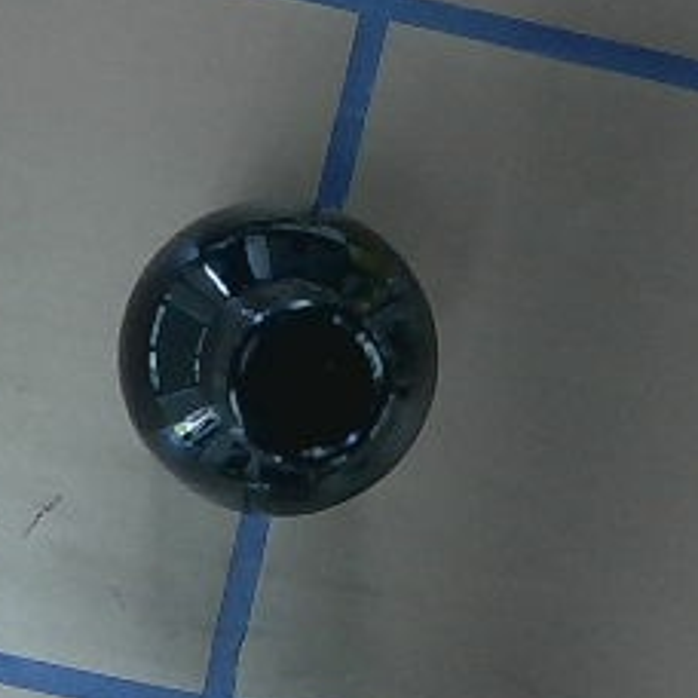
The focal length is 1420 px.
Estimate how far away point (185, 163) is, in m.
0.468
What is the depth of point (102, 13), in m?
0.468
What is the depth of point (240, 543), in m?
0.470
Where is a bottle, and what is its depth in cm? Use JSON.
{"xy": [277, 344], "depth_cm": 22.1}
